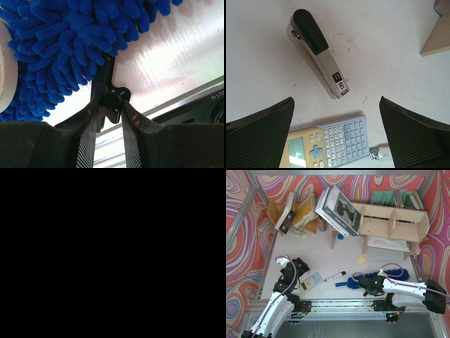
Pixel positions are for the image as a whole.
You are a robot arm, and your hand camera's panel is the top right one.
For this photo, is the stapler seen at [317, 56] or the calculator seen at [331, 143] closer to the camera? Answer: the stapler
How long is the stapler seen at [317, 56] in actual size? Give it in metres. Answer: ~0.140 metres
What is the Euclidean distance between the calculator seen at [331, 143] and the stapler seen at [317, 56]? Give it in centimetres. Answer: ~14.7 centimetres
